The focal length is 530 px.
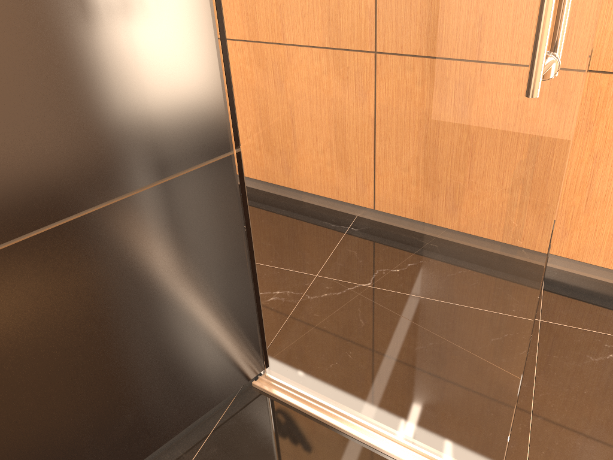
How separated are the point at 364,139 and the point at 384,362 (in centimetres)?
70

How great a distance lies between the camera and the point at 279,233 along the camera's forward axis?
158cm

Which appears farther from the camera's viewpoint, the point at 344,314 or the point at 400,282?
the point at 344,314

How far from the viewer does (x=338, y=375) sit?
1.74 metres

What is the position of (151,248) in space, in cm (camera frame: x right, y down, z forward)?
(-42, 5, 144)

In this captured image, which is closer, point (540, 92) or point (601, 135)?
point (540, 92)

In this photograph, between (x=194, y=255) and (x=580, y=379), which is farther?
(x=580, y=379)

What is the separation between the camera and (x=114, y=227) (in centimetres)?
134

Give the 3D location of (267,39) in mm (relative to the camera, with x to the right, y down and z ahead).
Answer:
(-93, -458, 1275)

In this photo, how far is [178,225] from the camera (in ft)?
4.85

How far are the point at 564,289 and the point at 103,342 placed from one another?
6.37ft

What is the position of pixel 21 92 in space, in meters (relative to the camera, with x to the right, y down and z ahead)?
(-0.58, -0.28, 1.08)

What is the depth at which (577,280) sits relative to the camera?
7.94 feet

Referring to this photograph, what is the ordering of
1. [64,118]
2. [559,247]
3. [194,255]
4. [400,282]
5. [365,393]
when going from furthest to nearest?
[559,247] → [365,393] → [194,255] → [400,282] → [64,118]

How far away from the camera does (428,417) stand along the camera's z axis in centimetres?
158

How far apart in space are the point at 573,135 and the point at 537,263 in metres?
0.29

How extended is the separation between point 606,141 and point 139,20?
179cm

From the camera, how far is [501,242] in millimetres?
1174

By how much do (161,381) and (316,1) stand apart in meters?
1.17

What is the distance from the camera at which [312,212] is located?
4.79ft

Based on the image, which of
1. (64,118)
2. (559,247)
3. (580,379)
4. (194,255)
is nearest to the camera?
(64,118)

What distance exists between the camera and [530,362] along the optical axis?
2016 millimetres

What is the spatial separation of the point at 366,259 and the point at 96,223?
692 millimetres
